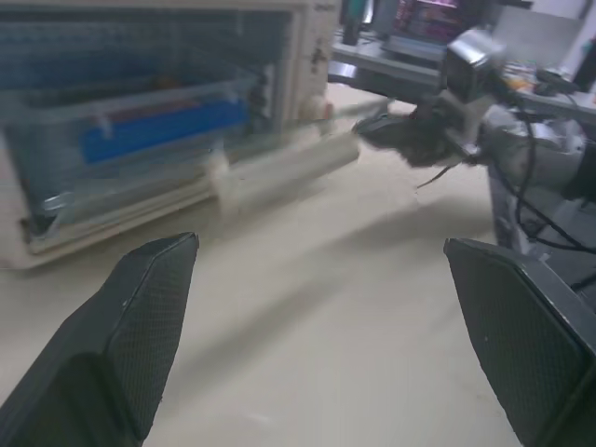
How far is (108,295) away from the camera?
0.216 ft

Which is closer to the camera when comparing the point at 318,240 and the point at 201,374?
the point at 201,374

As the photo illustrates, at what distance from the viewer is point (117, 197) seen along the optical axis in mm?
272

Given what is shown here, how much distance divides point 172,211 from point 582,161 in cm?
39.3

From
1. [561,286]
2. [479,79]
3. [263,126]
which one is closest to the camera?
[561,286]

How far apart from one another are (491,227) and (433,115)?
0.437ft

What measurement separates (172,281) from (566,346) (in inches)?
2.97

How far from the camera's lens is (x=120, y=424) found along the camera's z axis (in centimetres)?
6.4

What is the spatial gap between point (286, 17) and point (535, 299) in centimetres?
33.7

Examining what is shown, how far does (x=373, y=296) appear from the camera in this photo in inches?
10.86

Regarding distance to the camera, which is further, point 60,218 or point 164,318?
point 60,218

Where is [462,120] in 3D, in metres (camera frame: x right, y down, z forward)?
(0.148, -0.094, 0.328)

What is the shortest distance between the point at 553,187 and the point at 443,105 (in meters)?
0.157

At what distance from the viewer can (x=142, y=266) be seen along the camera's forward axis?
0.236 feet

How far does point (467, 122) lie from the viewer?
328mm

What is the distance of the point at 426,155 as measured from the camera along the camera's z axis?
358 millimetres

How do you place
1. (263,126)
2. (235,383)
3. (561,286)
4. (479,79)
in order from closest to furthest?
(561,286), (235,383), (479,79), (263,126)

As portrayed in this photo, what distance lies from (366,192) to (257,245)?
0.501 feet

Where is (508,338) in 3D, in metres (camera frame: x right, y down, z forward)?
(0.043, 0.023, 0.074)

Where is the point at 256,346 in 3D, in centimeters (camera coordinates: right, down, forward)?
(-2.6, 7.6, 22.7)

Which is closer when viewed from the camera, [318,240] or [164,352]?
[164,352]

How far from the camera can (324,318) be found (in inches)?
9.95

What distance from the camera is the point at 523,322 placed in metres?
0.070
